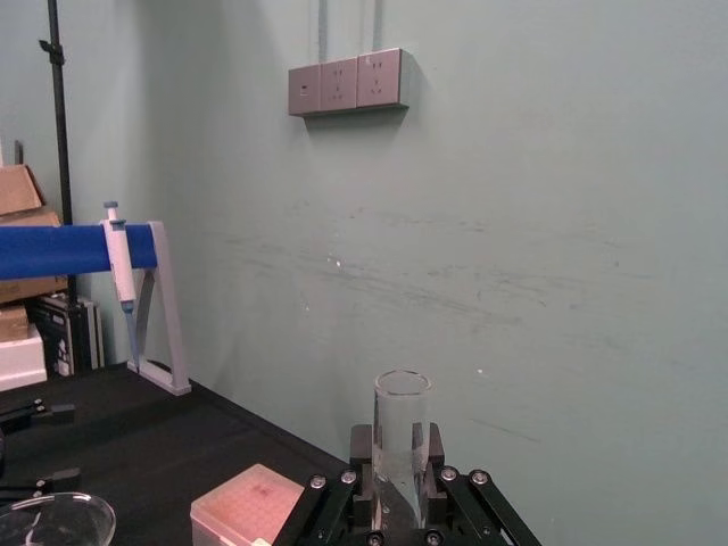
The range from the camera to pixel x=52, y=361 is 1.6 m.
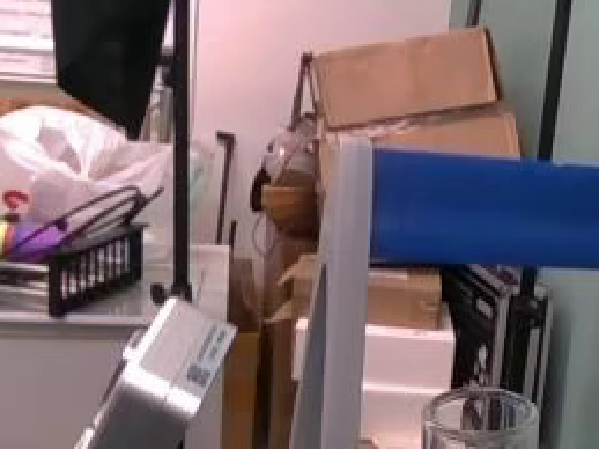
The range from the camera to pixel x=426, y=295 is 1.8 m.
